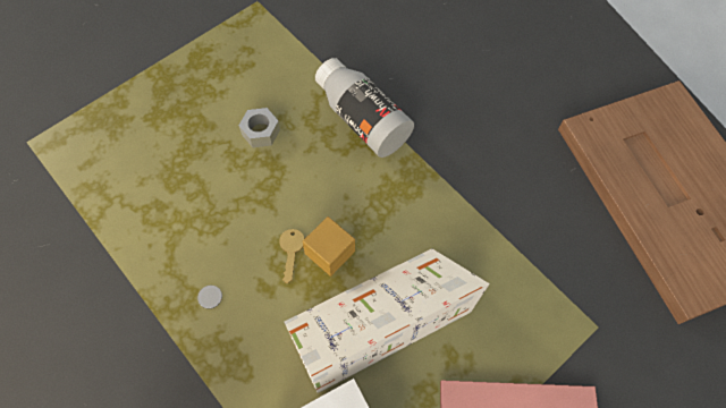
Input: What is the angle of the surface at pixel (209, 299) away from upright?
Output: Approx. 90°.
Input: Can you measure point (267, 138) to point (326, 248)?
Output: Approx. 13 cm.
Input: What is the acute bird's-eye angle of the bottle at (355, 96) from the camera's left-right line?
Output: Approx. 50°.
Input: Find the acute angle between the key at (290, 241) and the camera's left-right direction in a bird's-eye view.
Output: Approx. 85°.
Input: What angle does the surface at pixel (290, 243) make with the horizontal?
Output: Approx. 0°.
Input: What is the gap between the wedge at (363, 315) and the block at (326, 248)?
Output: Approx. 2 cm.
